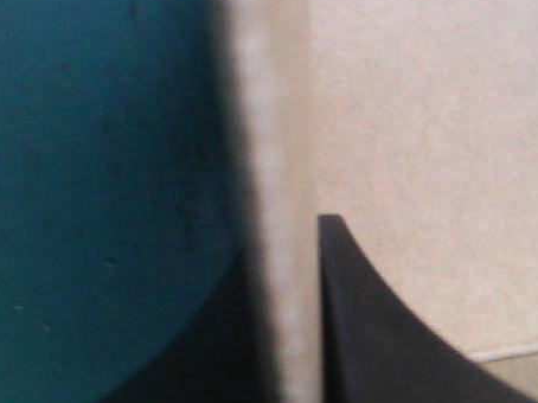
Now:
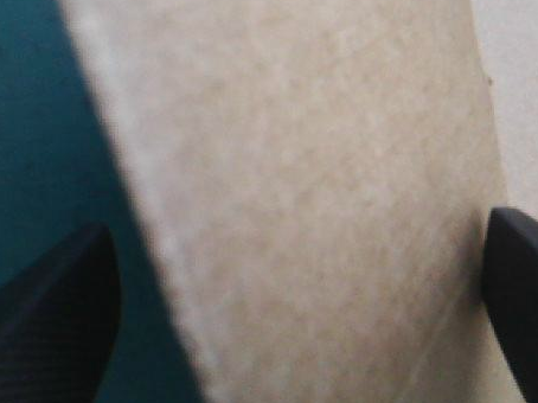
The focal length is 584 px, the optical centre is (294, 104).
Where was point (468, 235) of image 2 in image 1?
moved
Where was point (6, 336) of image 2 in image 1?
on the gripper
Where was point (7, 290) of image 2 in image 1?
on the gripper
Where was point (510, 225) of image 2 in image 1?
on the gripper
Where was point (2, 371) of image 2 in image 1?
on the gripper
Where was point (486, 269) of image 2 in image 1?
on the gripper
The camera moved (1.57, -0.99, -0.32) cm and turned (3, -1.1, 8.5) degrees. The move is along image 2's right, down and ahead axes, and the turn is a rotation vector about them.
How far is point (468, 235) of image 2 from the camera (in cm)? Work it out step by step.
Match in image 1: it moved, so can't triangulate
Estimated depth: about 12.7 cm
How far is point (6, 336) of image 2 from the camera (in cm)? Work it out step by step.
Match in image 1: it moves with the camera, so can't triangulate
Estimated depth: about 7.8 cm
